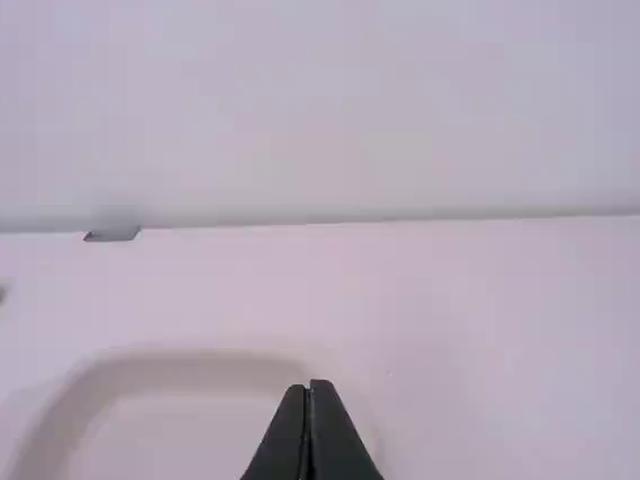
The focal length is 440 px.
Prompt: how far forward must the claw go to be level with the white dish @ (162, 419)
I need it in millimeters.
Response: 160 mm

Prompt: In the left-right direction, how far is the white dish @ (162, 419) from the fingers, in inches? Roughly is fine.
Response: Left 4 in

